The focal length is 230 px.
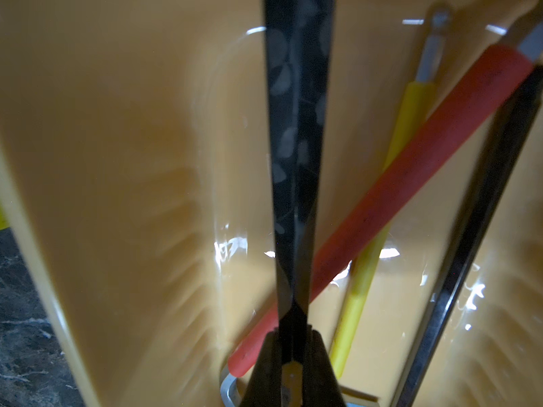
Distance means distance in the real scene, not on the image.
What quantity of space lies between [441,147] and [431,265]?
54 millimetres

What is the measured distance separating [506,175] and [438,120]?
38 mm

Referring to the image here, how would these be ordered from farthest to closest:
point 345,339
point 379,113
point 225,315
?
point 225,315, point 345,339, point 379,113

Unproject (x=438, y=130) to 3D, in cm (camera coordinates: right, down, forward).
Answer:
(5.4, -2.2, 7.0)

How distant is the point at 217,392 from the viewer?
0.143 metres

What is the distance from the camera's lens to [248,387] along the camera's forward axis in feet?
0.212

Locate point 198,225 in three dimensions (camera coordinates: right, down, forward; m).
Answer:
(-0.035, 0.010, 0.114)

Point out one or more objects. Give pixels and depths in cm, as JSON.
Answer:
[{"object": "long black hex key", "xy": [481, 220], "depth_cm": 8.6}]

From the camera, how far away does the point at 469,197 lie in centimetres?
8.5

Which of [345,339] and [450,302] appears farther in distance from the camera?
[345,339]

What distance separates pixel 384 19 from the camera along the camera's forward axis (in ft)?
0.247

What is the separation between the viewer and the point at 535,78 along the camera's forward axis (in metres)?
0.068

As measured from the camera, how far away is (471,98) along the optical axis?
0.064 metres

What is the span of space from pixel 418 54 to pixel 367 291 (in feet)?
0.311

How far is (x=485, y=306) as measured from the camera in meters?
0.098

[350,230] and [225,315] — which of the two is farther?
[225,315]

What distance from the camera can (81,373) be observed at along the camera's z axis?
2.95 inches

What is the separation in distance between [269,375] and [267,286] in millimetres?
61
